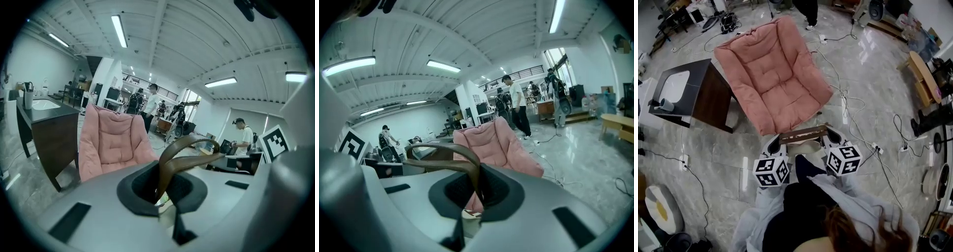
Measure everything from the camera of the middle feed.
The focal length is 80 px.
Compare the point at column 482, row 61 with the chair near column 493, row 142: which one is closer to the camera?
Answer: The chair near column 493, row 142.
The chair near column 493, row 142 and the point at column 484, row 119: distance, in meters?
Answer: 2.846 m.
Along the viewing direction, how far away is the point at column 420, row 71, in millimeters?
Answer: 1899 mm.
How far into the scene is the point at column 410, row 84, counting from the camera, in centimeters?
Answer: 235.2 cm.
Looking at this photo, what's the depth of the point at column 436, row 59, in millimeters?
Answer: 1691 mm.
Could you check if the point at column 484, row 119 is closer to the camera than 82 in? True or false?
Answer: False.
